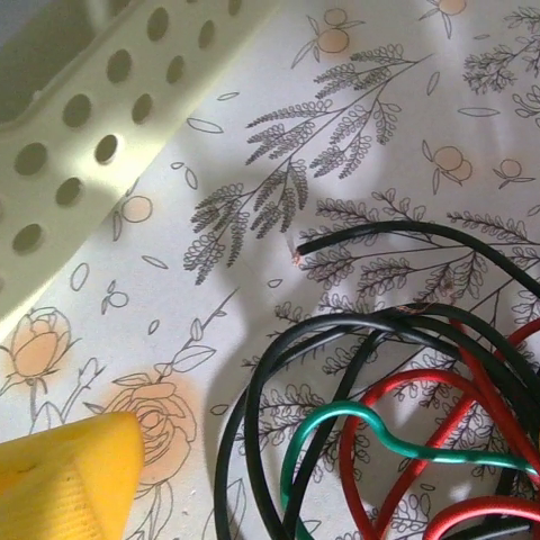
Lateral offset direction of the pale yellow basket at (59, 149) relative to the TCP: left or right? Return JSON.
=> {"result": "left"}
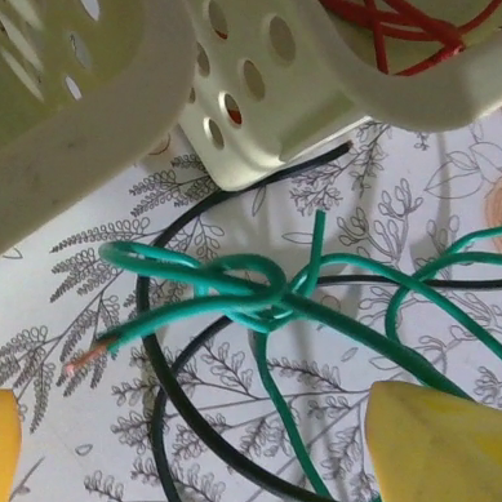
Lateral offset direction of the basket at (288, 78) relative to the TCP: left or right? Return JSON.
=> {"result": "right"}
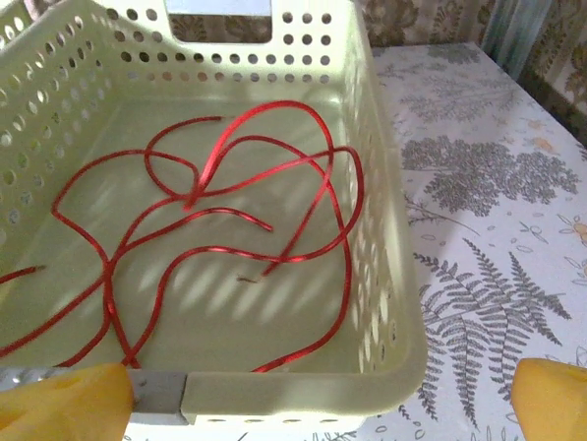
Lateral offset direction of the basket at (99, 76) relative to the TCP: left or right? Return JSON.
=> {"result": "left"}
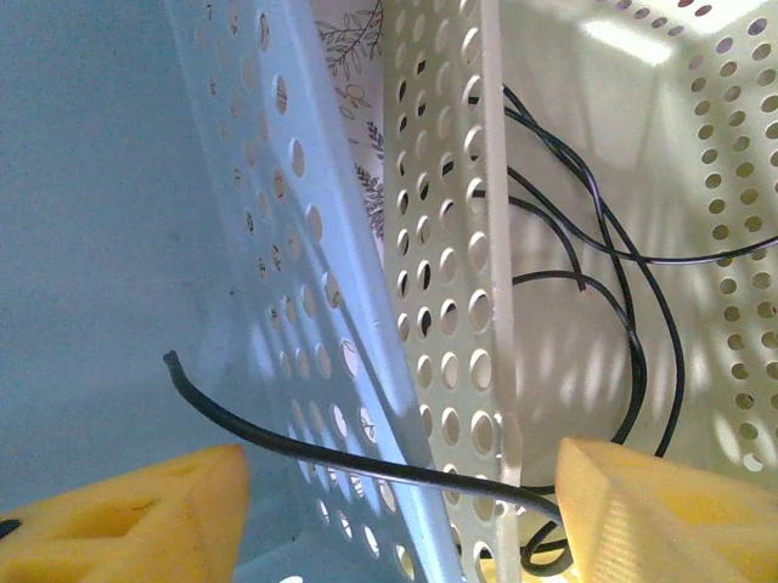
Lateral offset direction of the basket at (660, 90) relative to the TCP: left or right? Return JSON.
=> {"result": "right"}
